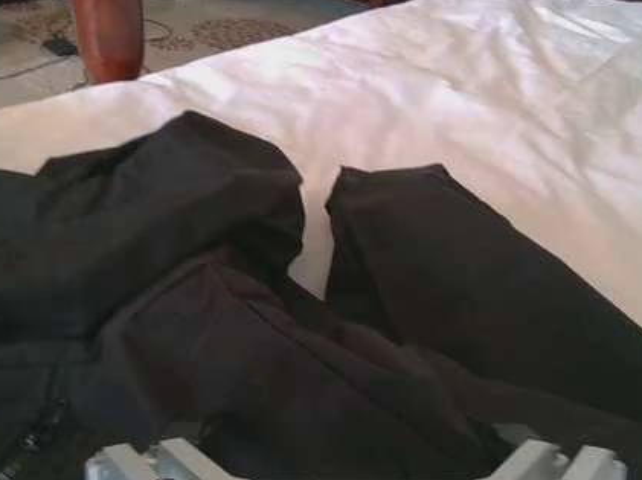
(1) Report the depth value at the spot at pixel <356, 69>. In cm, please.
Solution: It's 80.1 cm away.
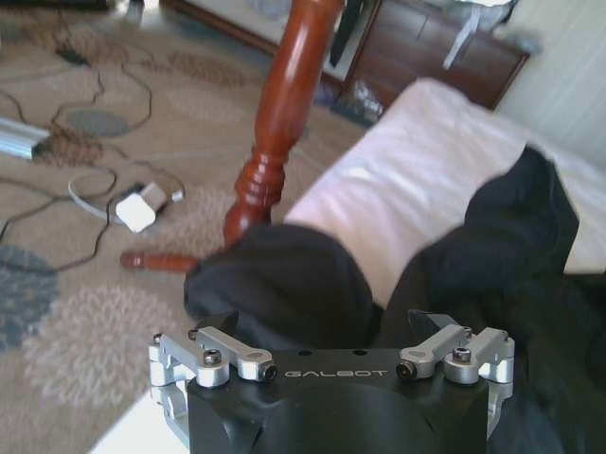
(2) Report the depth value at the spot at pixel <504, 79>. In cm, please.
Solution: It's 270.0 cm away.
